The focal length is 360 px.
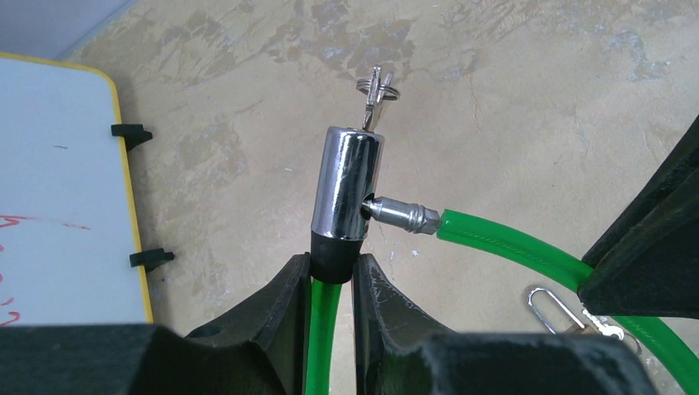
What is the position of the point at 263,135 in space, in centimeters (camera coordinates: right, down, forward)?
(-10.0, -7.2, 38.9)

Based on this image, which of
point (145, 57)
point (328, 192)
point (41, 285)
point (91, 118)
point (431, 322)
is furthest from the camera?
point (145, 57)

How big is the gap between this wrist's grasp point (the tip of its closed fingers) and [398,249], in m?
0.198

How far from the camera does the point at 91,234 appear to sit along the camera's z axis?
347 mm

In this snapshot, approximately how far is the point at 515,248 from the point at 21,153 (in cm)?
43.4

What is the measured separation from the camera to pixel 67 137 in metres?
0.364

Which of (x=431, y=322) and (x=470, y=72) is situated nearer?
(x=431, y=322)

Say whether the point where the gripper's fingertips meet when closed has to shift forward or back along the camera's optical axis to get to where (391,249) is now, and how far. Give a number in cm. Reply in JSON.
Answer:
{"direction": "forward", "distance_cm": 19.1}

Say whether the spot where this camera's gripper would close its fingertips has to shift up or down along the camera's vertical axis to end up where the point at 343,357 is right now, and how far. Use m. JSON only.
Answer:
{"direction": "down", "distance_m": 0.122}

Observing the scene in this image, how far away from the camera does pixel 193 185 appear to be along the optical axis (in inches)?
15.58

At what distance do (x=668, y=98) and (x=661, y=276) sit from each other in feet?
0.970

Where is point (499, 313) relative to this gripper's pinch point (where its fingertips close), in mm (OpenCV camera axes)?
(136, 75, 163)

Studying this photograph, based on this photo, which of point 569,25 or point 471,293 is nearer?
point 471,293

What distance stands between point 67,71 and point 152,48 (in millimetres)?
97

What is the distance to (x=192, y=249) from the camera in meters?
0.382

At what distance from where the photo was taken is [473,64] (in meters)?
0.355

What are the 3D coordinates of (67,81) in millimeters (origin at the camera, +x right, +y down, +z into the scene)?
(-316, -132, 385)

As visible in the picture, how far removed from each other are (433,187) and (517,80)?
0.133 m

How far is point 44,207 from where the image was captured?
13.01 inches

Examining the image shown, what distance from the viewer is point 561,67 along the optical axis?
33.7 centimetres

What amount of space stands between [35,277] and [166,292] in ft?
0.361

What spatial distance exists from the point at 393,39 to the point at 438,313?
283mm

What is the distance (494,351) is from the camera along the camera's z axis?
3.3 cm

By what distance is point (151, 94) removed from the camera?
43.0cm

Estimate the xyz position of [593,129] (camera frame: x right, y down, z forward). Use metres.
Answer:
(0.219, -0.066, 0.322)

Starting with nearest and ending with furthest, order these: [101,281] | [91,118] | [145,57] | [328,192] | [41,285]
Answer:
1. [328,192]
2. [41,285]
3. [101,281]
4. [91,118]
5. [145,57]

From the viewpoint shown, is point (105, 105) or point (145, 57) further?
point (145, 57)
